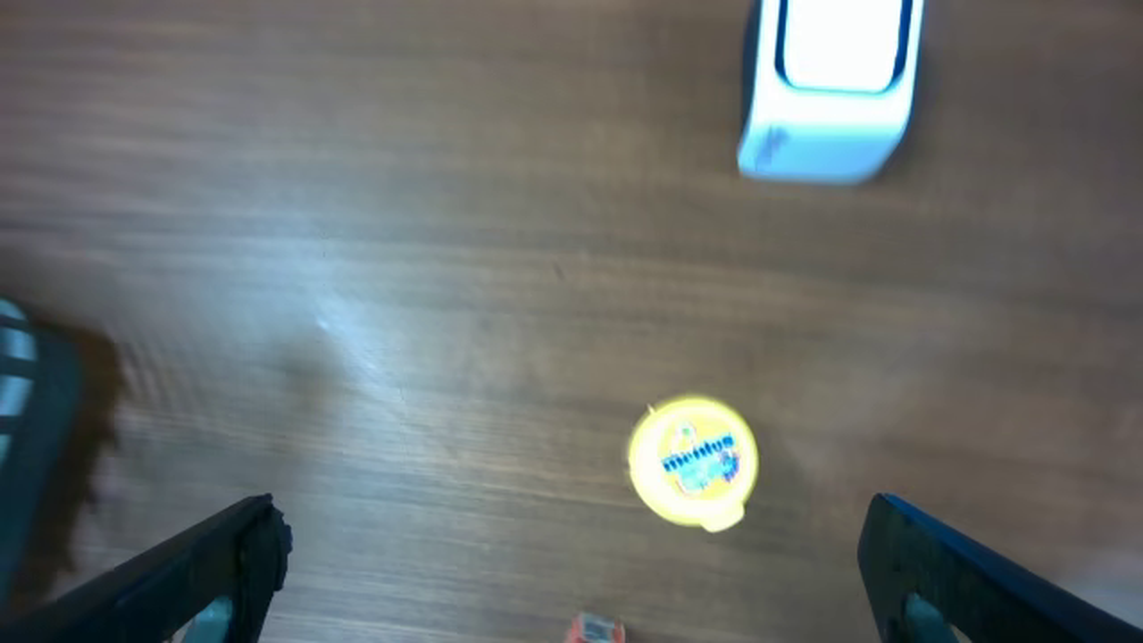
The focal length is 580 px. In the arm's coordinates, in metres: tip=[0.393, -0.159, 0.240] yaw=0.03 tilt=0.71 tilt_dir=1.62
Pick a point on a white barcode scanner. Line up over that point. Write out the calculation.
White barcode scanner: at (831, 47)
Going straight down, the gripper lands at: (578, 490)
Offset right in the picture ≈ 0.143 m
Offset up in the picture ≈ 0.244 m
Picture right, in the arm's axes = (cos(yaw), sin(yaw)) = (cos(0.03), sin(0.03)) = (1.000, 0.030)
Picture up, in the arm's axes = (-sin(yaw), cos(yaw)) = (-0.030, 1.000)
Move = offset right * picture right + offset up * picture up = 0.143 * (1.000, 0.030) + 0.244 * (-0.030, 1.000) = (0.136, 0.248) m
New position = tip + move = (0.393, -0.159) + (0.136, 0.248) = (0.529, 0.089) m
Distance to move = sqrt(0.136^2 + 0.248^2) = 0.283 m
Already lined up (within 0.02 m)? 0.283 >= 0.02, so no
